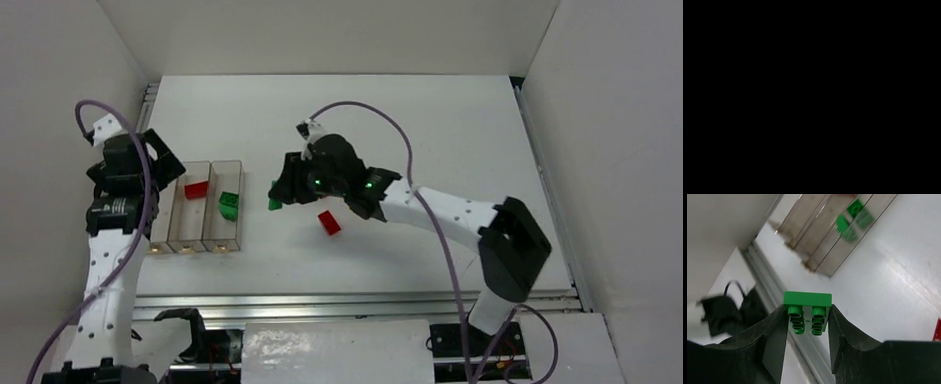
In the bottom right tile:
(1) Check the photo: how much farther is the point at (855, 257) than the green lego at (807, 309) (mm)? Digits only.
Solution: 232
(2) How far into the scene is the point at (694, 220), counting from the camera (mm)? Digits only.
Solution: 507
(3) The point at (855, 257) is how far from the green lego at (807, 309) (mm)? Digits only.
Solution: 259
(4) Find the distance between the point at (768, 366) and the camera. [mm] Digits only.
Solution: 87
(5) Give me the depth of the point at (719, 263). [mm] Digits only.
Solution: 641
